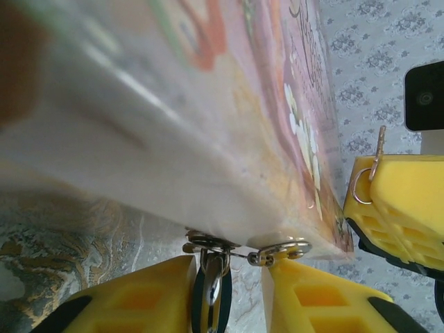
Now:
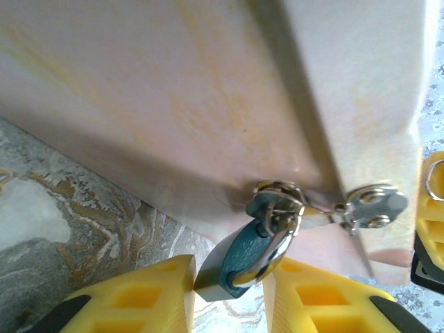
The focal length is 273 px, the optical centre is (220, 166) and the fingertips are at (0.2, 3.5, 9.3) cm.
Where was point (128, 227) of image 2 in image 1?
[85, 262]
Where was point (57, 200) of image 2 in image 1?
[5, 262]
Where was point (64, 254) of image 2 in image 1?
[21, 308]
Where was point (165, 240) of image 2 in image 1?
[125, 261]
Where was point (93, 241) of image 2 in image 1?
[50, 286]
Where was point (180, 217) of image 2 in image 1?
[137, 237]
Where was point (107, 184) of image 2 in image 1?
[56, 230]
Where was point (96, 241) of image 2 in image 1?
[53, 285]
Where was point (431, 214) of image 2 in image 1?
[364, 211]
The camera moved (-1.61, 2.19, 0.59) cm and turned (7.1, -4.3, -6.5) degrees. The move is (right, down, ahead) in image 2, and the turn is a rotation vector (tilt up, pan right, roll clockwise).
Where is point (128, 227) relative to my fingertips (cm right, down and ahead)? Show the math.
In image 1: (85, 262)
Lens distortion: small
With the camera's turn undone = (85, 262) rotated by (-7.1, 4.3, 6.5) degrees = (92, 282)
Disparity in y = 282 − 227 = 55 px
Pixels from centre = 282 − 166 = 116 px
Depth = (focal length × move down − pixels from centre × move ahead) ÷ disparity = (273 × 2.19 − 116 × 0.59) ÷ 55 = (597.87 − 68.44) ÷ 55 = 529.43 ÷ 55 = 9.6 cm
Right of the camera = (x − centre x) × depth ÷ focal length = (128 − 220) × 9.6 ÷ 273 = -3.2 cm
Down from the camera = (y − centre y) × depth ÷ focal length = (227 − 166) × 9.6 ÷ 273 = 2.1 cm
From the fingertips = (right, down, depth) − fingertips = (-3.2, 2.1, 9.6) − (0.2, 3.5, 9.3) = (-3.4, -1.4, 0.3) cm
Would the fingertips close on that exact spot? maybe
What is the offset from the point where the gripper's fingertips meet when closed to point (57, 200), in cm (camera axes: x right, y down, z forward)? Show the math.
In image 1: (5, 262)
Lens distortion: small
With the camera's turn undone = (5, 262) rotated by (-7.1, 4.3, 6.5) degrees = (17, 271)
Disparity in y = 271 − 200 = 71 px
Pixels from centre = 271 − 166 = 105 px
Depth = (focal length × move down − pixels from centre × move ahead) ÷ disparity = (273 × 2.19 − 105 × 0.59) ÷ 71 = (597.87 − 61.95) ÷ 71 = 535.92 ÷ 71 = 7.5 cm
Right of the camera = (x − centre x) × depth ÷ focal length = (57 − 220) × 7.5 ÷ 273 = -4.5 cm
Down from the camera = (y − centre y) × depth ÷ focal length = (200 − 166) × 7.5 ÷ 273 = 0.9 cm
From the fingertips = (right, down, depth) − fingertips = (-4.5, 0.9, 7.5) − (0.2, 3.5, 9.3) = (-4.7, -2.6, -1.8) cm
Would the fingertips close on that exact spot? no
